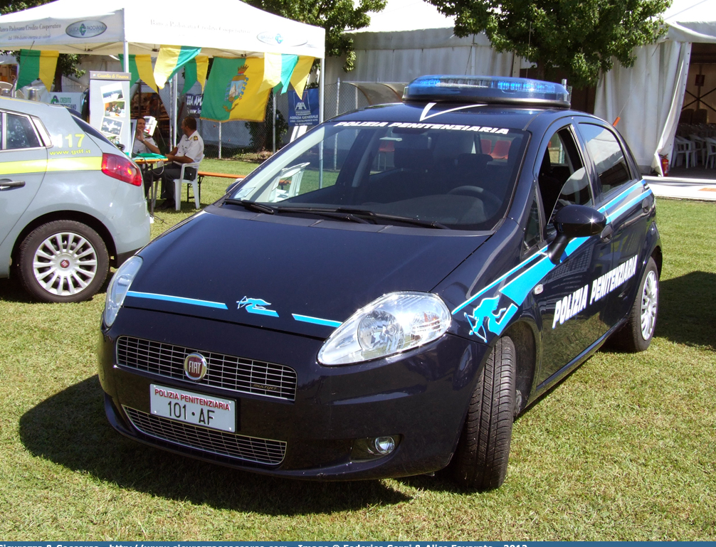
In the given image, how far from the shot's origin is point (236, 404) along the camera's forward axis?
2.66 metres

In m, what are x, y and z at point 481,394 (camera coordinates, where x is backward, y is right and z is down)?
(-2.87, 0.49, 0.48)

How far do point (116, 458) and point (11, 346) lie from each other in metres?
1.90

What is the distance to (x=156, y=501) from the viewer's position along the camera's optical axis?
291 centimetres

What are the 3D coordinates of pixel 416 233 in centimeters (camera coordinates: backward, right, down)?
(-319, 26, -18)

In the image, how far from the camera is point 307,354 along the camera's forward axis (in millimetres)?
2596

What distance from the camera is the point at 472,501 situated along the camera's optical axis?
2.99 m

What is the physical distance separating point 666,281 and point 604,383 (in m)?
3.21

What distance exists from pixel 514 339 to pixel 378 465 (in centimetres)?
88

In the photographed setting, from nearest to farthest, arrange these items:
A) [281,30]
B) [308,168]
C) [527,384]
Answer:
[527,384] < [308,168] < [281,30]

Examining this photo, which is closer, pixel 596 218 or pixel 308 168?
pixel 596 218

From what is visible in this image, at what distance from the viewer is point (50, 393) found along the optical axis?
396 cm

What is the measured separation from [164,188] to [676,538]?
945 cm

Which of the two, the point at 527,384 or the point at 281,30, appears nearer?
the point at 527,384

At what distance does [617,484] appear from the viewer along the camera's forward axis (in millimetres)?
3188

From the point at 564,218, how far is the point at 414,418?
1360 millimetres

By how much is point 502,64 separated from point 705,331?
1363cm

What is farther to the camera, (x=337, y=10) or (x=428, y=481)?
(x=337, y=10)

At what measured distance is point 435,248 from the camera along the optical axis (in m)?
3.03

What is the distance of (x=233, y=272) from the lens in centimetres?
296

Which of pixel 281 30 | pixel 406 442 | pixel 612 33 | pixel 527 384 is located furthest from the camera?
pixel 612 33

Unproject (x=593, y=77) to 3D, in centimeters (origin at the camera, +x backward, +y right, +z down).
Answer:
(-1610, 531, -442)

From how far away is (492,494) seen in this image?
3051 mm
